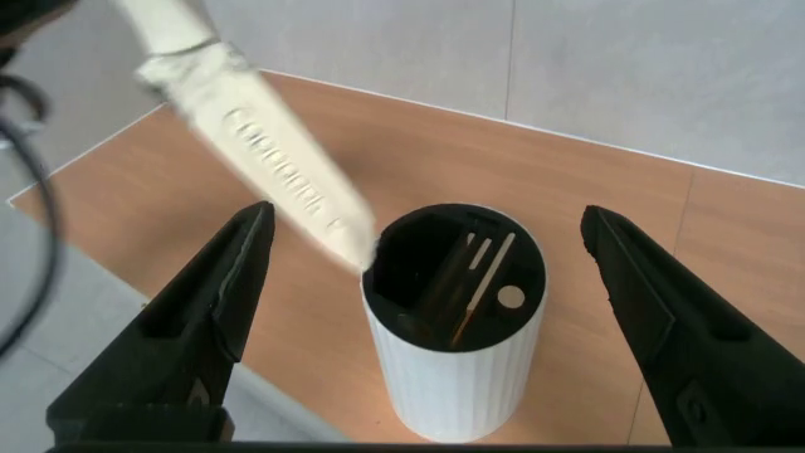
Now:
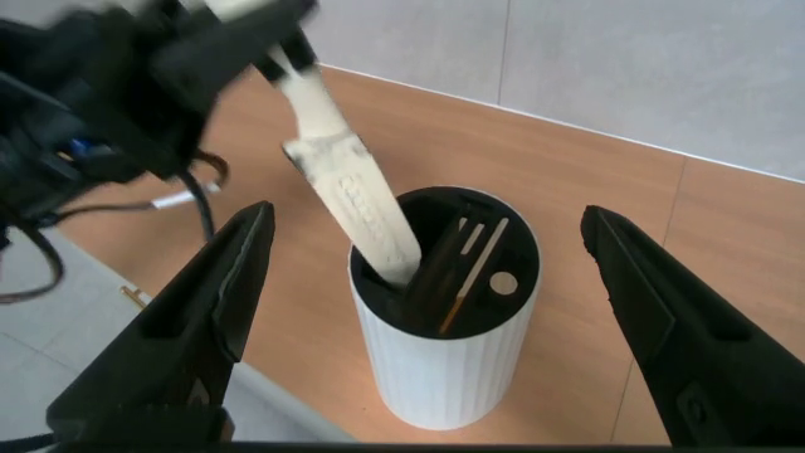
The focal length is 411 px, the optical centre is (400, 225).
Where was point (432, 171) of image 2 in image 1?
[440, 185]
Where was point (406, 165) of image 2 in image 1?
[414, 182]
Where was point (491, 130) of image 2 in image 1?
[498, 143]
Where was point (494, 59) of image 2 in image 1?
[500, 74]
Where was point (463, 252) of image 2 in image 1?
[471, 267]
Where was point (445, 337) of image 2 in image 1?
[455, 350]
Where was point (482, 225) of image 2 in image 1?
[489, 240]
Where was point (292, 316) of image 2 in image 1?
[305, 330]
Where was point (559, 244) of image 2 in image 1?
[568, 256]
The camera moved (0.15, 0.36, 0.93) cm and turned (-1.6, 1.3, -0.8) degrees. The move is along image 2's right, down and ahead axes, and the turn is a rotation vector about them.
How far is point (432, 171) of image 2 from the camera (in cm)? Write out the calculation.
Same point in image 1: (440, 185)
Lens distortion: small
With the camera's turn undone = (440, 185) rotated by (1.6, -1.3, 0.8) degrees = (431, 174)
Shift in y = 174 − 171 = 3 px, too small to triangulate
Depth by eye ≈ 69.8 cm
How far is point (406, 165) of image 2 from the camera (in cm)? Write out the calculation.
Same point in image 1: (414, 182)
Lens distortion: small
With the camera's turn undone = (414, 182) rotated by (1.6, -1.3, 0.8) degrees = (405, 171)
Shift in y = 171 − 165 = 6 px, too small to triangulate
Depth by eye ≈ 71.5 cm
